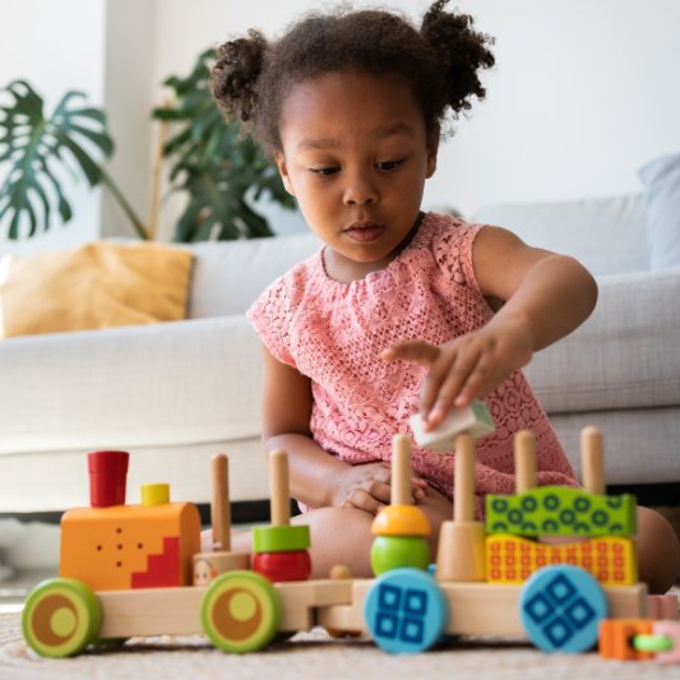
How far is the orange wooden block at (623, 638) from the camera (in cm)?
62.4
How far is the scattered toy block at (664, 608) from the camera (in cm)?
82.9
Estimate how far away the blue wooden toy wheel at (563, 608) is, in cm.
64.9
